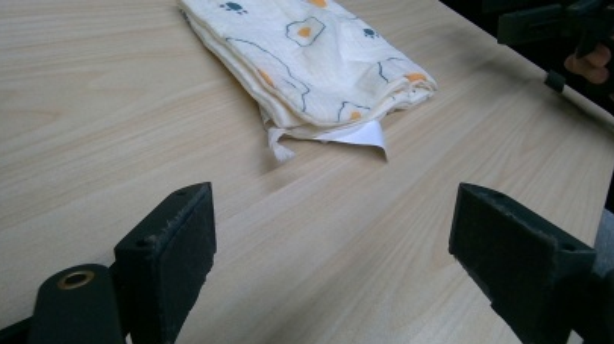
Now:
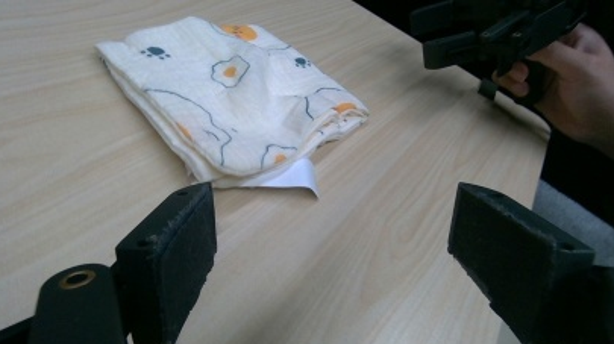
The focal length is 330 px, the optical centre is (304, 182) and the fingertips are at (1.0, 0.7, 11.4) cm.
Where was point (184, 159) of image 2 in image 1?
[263, 105]
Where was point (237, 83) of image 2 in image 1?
[312, 42]
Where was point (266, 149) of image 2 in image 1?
[342, 104]
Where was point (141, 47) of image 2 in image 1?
[221, 2]
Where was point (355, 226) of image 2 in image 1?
[425, 191]
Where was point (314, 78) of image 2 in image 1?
[383, 48]
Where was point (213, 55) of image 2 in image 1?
[287, 15]
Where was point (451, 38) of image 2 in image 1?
[532, 11]
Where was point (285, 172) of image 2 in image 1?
[358, 130]
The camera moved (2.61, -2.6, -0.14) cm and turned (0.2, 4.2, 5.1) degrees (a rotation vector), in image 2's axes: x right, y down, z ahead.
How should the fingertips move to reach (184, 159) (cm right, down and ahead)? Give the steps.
Match in image 1: (263, 105)
Lens distortion: small
Without the rotation = (263, 105) rotated by (-0.2, -4.2, -5.1) degrees = (231, 110)
Parallax in y = 110 - 159 = -49 px
Pixels from centre = 110 - 182 = -72 px
Depth = (focal length * move down - pixels from centre * move ahead) / parallax = (330 * (-2.6) - (-72) * (-0.14)) / (-49) = (-858 - 10.08) / (-49) = -868.08 / (-49) = 17.7 cm
Right of the camera = (x - centre x) * depth / focal length = (184 - 304) * 17.7 / 330 = -6.4 cm
Down from the camera = (y - centre y) * depth / focal length = (159 - 182) * 17.7 / 330 = -1.2 cm
Offset = (right, down, depth) - fingertips = (-6.4, -1.2, 17.7) - (1.0, 0.7, 11.4) = (-7.4, -1.9, 6.3) cm
Between the fingers? no
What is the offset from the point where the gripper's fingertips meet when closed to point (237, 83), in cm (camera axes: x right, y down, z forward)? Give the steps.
Match in image 1: (312, 42)
Lens distortion: small
Without the rotation = (312, 42) rotated by (-0.2, -4.2, -5.1) degrees = (275, 44)
Parallax in y = 44 - 83 = -39 px
Pixels from centre = 44 - 182 = -138 px
Depth = (focal length * move down - pixels from centre * move ahead) / parallax = (330 * (-2.6) - (-138) * (-0.14)) / (-39) = (-858 - 19.32) / (-39) = -877.32 / (-39) = 22.5 cm
Right of the camera = (x - centre x) * depth / focal length = (237 - 304) * 22.5 / 330 = -4.6 cm
Down from the camera = (y - centre y) * depth / focal length = (83 - 182) * 22.5 / 330 = -6.8 cm
Offset = (right, down, depth) - fingertips = (-4.6, -6.8, 22.5) - (1.0, 0.7, 11.4) = (-5.6, -7.5, 11.1) cm
Between the fingers? no
